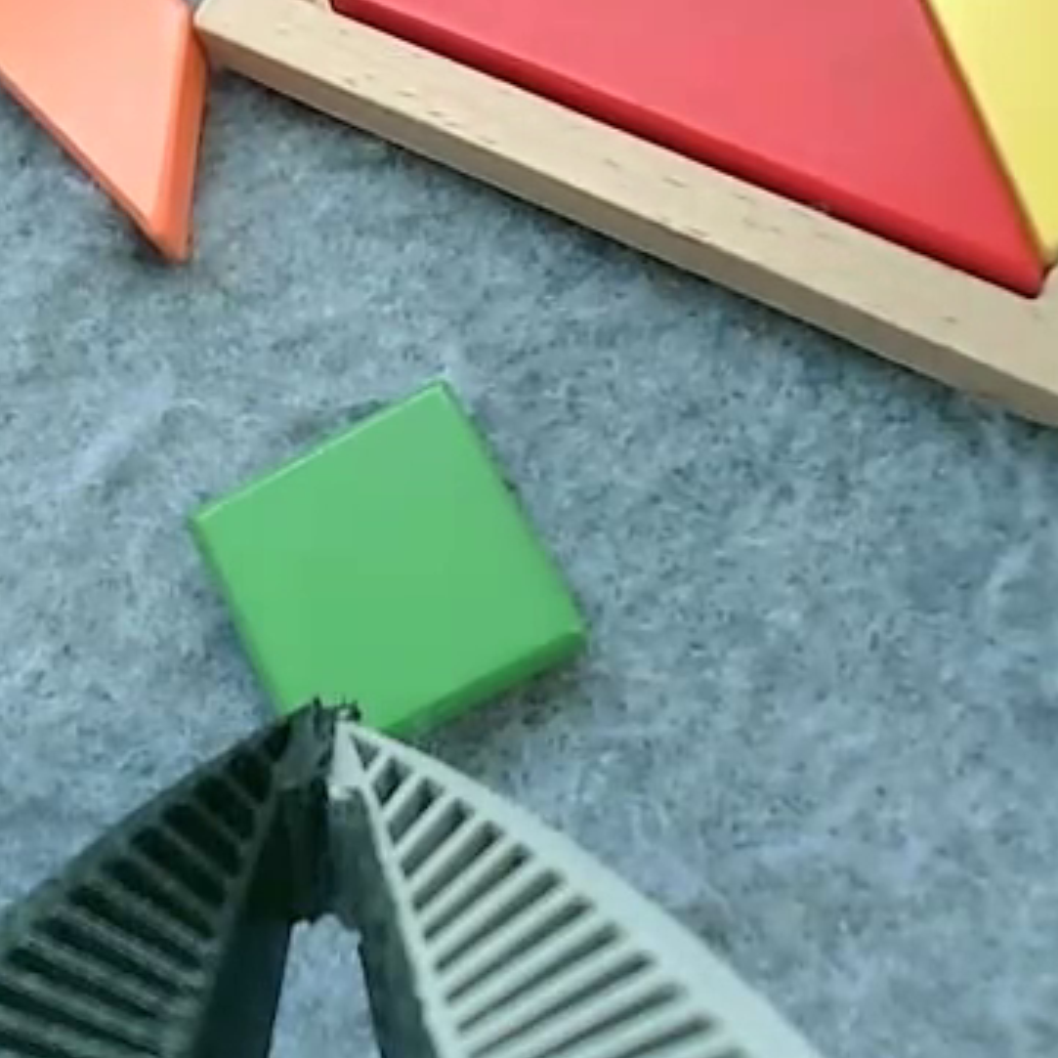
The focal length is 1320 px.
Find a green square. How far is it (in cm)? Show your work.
Position in the image: (391, 564)
Endpoints: (245, 649), (523, 510)
Apparent span = sqrt((523 - 245)**2 + (649 - 510)**2) = 311 px
Actual span ~ 3.5 cm
Distance from the camera = focal length * actual span / apparent span = 1320 * 3.5 / 311 = 14.9 cm
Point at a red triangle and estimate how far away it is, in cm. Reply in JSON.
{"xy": [696, 21], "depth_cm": 16.3}
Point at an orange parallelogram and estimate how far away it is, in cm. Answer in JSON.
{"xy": [83, 45], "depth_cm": 17.8}
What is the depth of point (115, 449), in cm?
17.1
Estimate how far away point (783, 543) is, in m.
0.153
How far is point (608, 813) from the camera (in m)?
0.148
